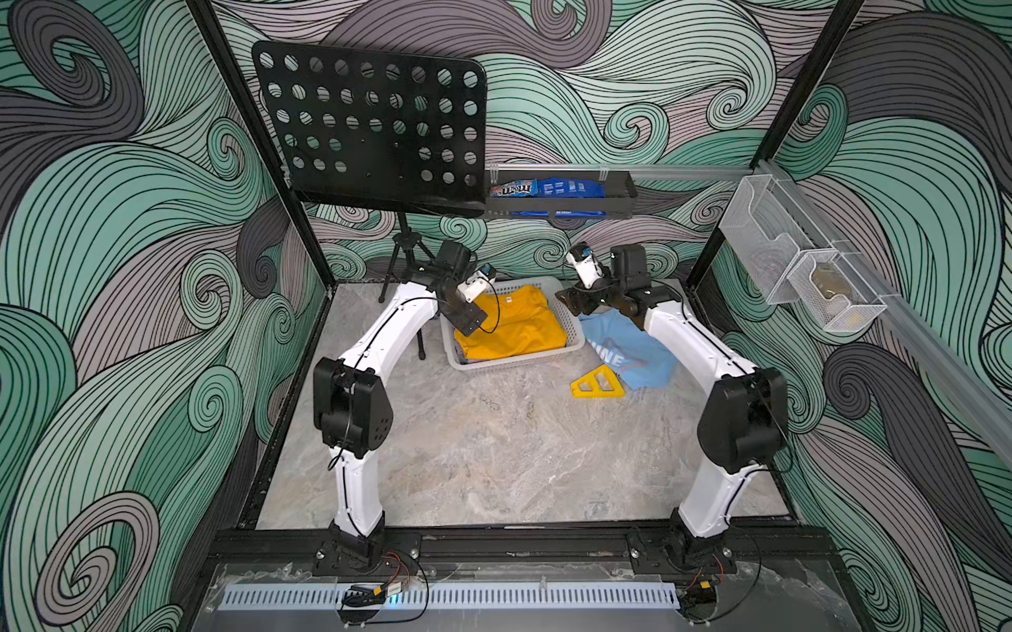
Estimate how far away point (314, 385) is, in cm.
51.1
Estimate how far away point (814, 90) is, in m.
0.811
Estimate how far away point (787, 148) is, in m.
0.882
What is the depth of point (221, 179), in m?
0.785
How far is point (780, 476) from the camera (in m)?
0.898
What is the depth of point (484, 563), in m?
0.736
